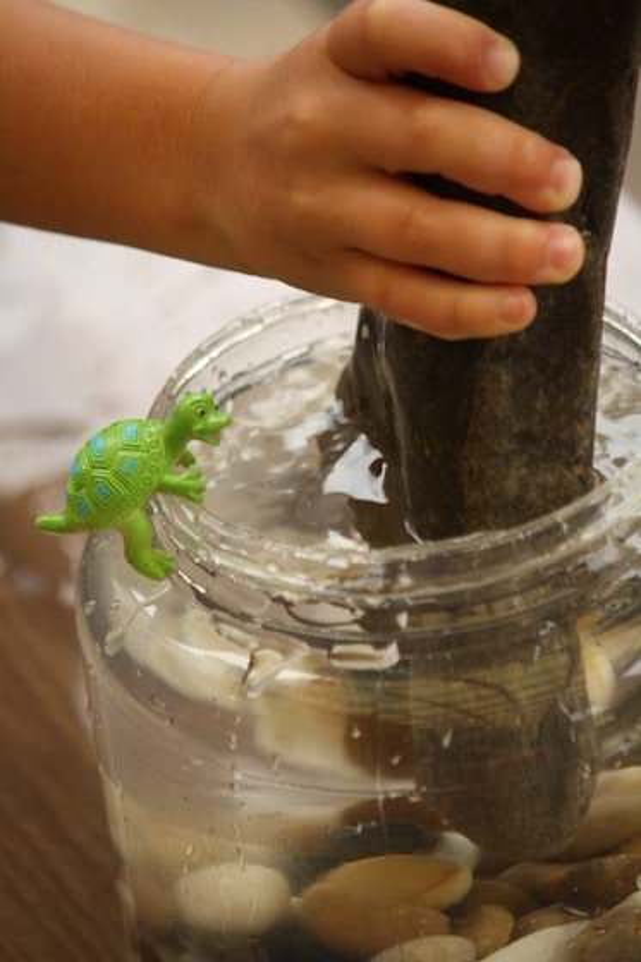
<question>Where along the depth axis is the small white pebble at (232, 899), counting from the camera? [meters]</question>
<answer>I'd estimate 0.580 m.</answer>
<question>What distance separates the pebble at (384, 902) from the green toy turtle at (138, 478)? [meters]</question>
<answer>They're about 0.101 m apart.</answer>
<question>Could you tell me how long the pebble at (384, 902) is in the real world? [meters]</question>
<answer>About 0.035 m.</answer>
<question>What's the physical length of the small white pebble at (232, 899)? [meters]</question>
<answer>It's about 0.024 m long.</answer>
